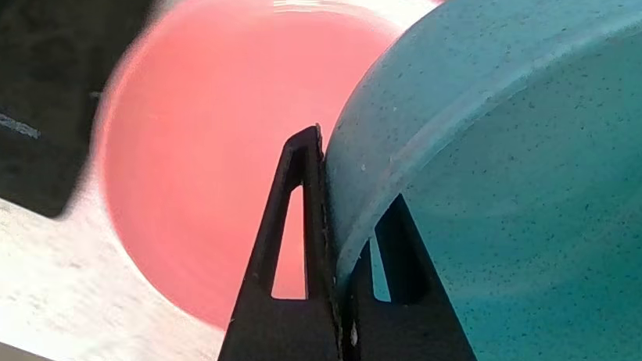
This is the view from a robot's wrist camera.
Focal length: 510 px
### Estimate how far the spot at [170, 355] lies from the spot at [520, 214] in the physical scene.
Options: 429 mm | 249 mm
249 mm

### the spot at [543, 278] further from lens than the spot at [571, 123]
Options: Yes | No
Yes

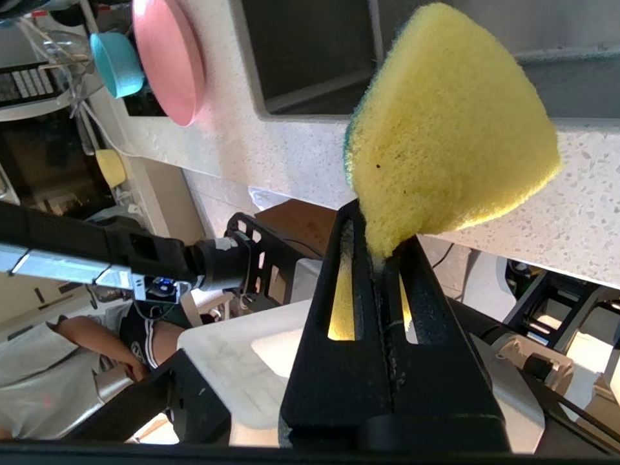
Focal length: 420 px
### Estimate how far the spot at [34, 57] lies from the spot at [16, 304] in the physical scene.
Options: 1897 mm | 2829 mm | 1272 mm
2829 mm

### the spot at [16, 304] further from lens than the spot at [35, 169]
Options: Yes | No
Yes

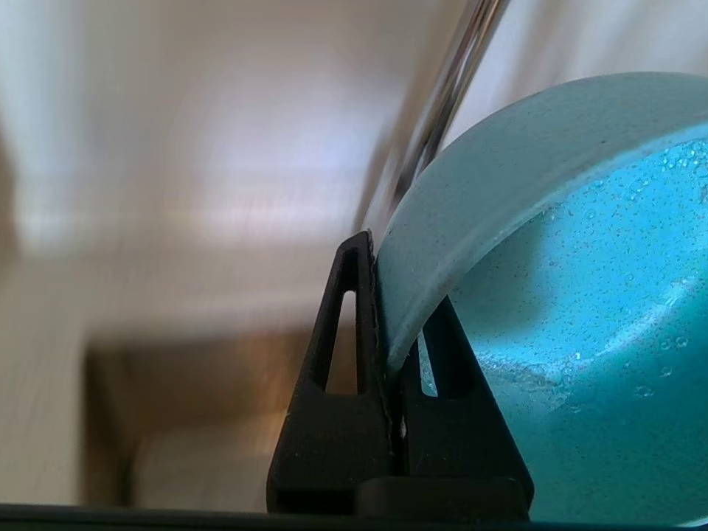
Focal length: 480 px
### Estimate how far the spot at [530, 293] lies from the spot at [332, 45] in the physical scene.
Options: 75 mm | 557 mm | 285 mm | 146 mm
285 mm

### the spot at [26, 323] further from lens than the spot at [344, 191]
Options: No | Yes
No

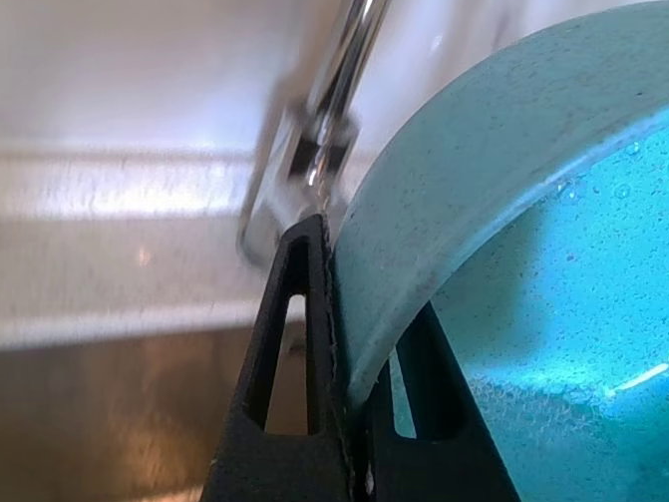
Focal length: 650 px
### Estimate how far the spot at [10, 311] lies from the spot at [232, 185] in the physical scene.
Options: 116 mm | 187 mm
187 mm

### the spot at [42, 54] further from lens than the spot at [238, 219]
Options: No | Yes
No

